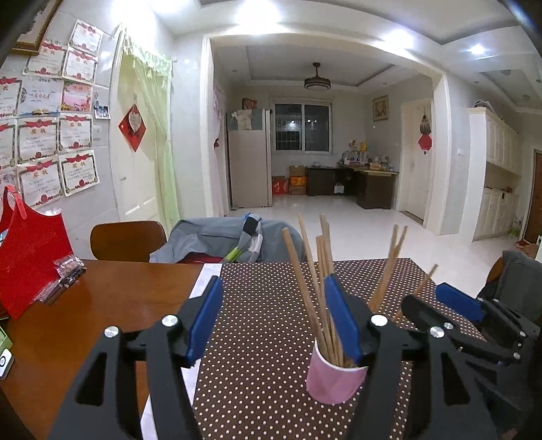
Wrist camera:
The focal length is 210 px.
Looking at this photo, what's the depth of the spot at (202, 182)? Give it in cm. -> 209.0
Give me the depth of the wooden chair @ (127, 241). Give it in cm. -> 71.6
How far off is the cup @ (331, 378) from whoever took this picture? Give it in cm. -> 17.8
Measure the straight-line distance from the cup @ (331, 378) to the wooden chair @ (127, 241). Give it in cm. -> 85.0
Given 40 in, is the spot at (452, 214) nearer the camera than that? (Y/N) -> N.
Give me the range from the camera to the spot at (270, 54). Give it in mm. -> 2577
